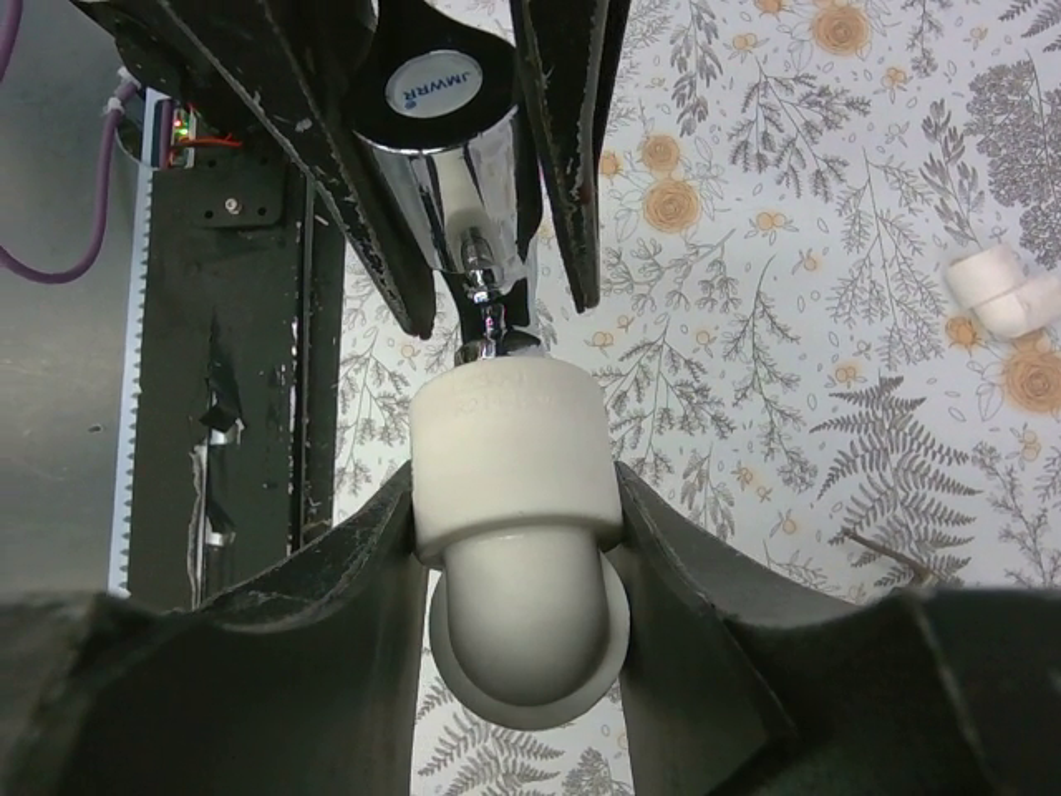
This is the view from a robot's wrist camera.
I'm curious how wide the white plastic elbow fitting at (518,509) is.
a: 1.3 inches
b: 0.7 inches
a
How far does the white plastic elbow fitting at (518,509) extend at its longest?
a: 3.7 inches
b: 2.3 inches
b
